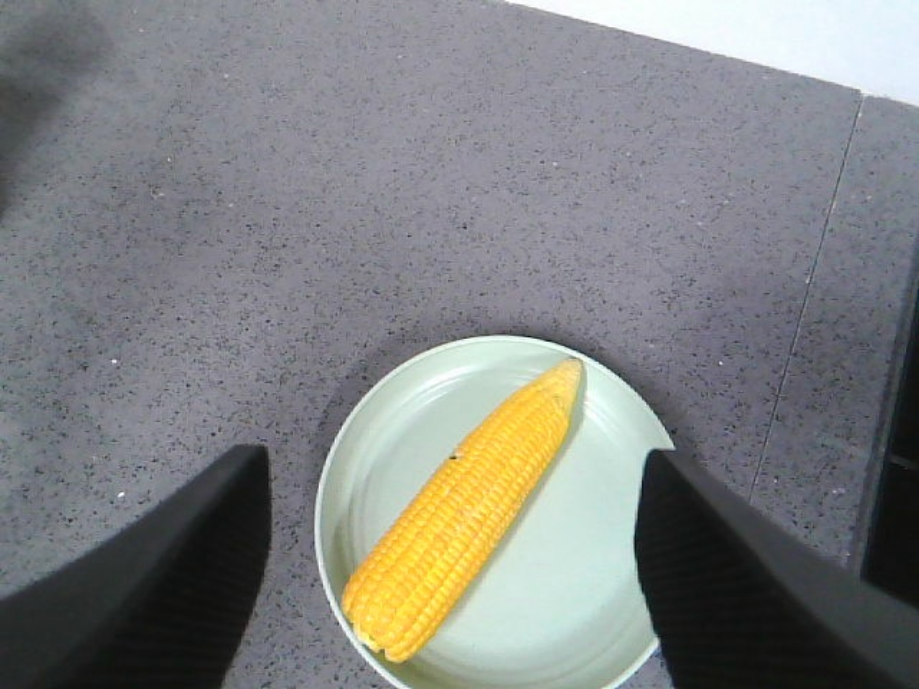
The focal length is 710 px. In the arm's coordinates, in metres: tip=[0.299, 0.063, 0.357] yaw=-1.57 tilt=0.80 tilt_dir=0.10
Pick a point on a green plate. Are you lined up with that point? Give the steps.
Green plate: pixel (553, 613)
Where the gripper would land if lowered vertically: (501, 595)
Gap right in the picture ≈ 0.026 m
Gap up in the picture ≈ -0.008 m
Picture right, in the arm's axes = (cos(yaw), sin(yaw)) = (cos(-1.57), sin(-1.57)) = (0.001, -1.000)
Picture up, in the arm's axes = (-sin(yaw), cos(yaw)) = (1.000, 0.001)
Move = gap right × picture right + gap up × picture up = 0.026 × (0.001, -1.000) + (-0.008) × (1.000, 0.001) = (-0.008, -0.026) m
Target = tip + move = (0.299, 0.063) + (-0.008, -0.026) = (0.291, 0.037) m
Distance to move = √((-0.008)² + (-0.026)²) = 0.027 m
Lined up (within 0.02 m)? 0.027 ≥ 0.02, so no
